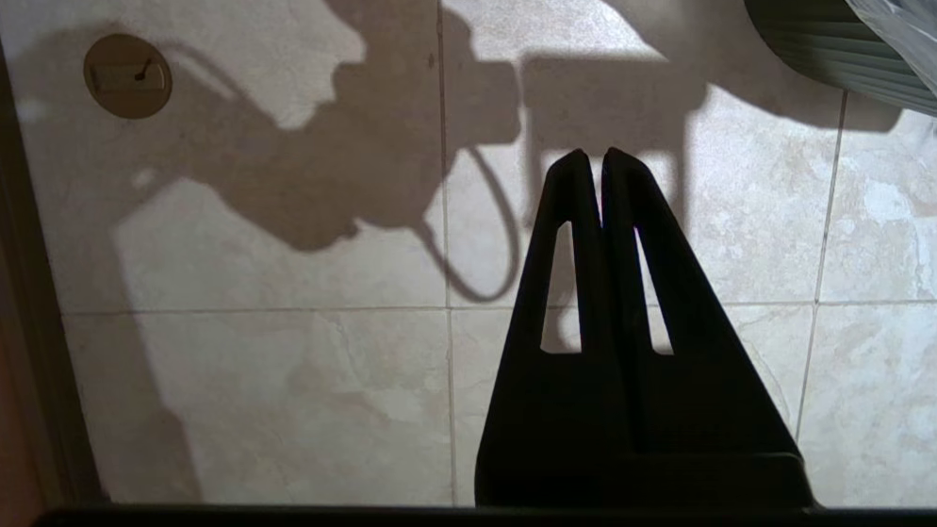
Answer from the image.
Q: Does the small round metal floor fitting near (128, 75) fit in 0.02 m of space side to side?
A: No
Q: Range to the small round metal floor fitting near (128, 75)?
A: 434 mm
